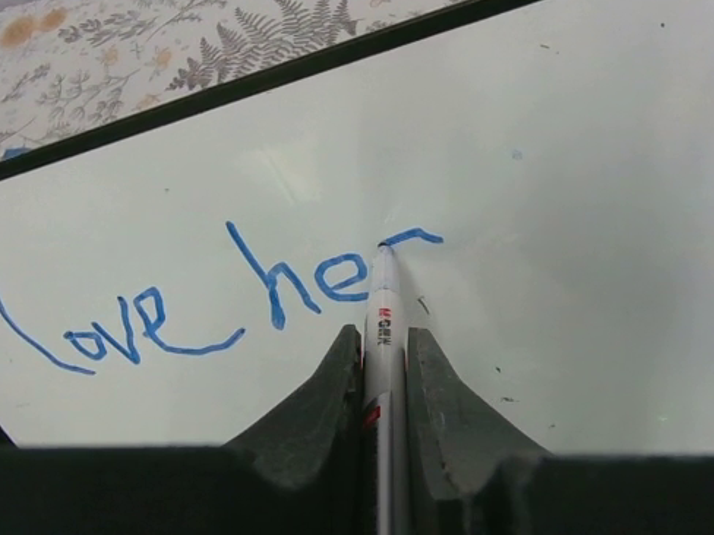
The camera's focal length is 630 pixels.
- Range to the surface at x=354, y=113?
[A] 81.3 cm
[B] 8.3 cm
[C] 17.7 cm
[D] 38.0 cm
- C
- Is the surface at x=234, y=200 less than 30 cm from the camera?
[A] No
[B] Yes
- B
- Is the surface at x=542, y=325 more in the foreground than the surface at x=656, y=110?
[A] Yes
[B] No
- B
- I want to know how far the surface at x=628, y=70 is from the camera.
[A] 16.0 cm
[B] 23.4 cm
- A
